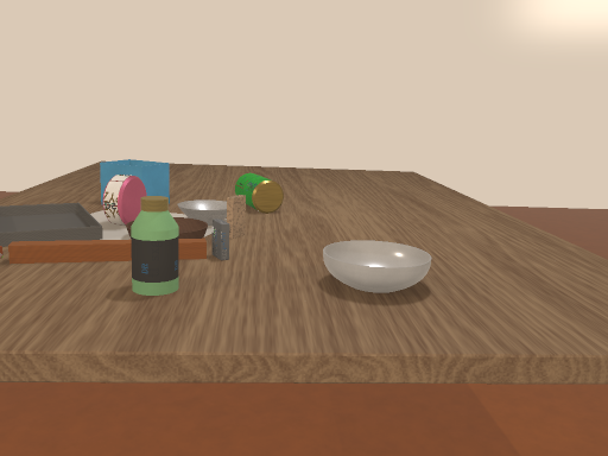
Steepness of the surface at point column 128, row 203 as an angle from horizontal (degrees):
90 deg
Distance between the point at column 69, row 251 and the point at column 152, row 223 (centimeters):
18.8 cm
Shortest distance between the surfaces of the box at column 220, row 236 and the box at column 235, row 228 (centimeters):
9.5 cm
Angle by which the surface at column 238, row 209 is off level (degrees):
90 deg
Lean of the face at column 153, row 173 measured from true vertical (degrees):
0 deg
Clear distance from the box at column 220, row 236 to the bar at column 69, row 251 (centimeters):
1.0 cm
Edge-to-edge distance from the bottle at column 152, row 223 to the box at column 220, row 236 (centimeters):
11.4 cm
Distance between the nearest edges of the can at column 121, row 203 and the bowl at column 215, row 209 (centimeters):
5.2 cm
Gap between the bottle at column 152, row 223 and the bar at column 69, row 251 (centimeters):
9.5 cm
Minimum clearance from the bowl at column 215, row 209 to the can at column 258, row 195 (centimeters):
7.2 cm
